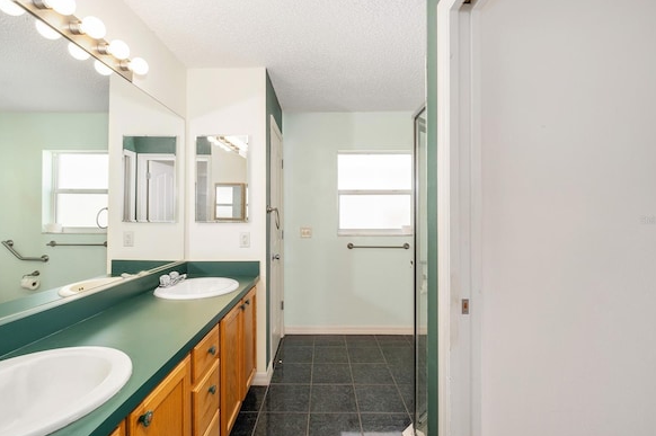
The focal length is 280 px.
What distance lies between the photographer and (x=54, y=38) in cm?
110

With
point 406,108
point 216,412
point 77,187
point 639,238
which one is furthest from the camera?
point 406,108

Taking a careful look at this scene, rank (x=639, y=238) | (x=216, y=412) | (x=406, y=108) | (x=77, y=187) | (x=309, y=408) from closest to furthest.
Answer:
(x=639, y=238)
(x=77, y=187)
(x=216, y=412)
(x=309, y=408)
(x=406, y=108)

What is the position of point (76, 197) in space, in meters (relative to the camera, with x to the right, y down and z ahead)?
(-1.06, -0.08, 1.13)

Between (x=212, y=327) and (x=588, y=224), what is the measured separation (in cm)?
146

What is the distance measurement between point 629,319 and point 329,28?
192 centimetres

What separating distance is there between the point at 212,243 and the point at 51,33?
55.8 inches

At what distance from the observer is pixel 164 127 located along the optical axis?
1864 mm

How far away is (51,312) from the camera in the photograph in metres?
1.01

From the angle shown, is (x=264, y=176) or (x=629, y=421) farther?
(x=264, y=176)

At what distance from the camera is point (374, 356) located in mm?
2563

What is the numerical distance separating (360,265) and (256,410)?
1.68 m

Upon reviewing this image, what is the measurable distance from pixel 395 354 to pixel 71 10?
308cm

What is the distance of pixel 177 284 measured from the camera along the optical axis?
1.81 m

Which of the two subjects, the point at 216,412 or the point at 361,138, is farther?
the point at 361,138

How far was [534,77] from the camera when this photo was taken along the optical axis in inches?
37.1

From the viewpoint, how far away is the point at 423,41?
1.89m

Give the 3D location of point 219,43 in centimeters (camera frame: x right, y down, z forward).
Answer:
(-73, -117, 184)

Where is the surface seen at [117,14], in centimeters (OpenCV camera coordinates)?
(-111, -108, 144)

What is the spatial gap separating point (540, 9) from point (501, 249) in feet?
2.63

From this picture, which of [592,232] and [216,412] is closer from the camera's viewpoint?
[592,232]

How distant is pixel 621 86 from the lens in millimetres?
825

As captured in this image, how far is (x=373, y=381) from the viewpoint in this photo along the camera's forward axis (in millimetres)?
2175
